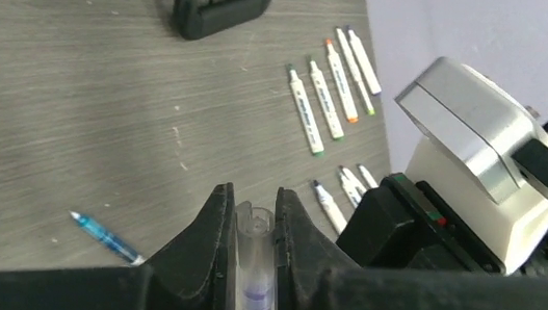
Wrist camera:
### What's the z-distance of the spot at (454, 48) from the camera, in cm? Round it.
Estimated at 61 centimetres.

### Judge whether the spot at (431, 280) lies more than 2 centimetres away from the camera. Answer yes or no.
Yes

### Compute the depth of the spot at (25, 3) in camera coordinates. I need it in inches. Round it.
I'd say 11 inches.

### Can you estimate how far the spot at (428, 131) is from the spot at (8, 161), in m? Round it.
~0.26 metres

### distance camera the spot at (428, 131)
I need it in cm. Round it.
14 centimetres from the camera.

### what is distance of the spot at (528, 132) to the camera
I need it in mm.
I'd estimate 132 millimetres.

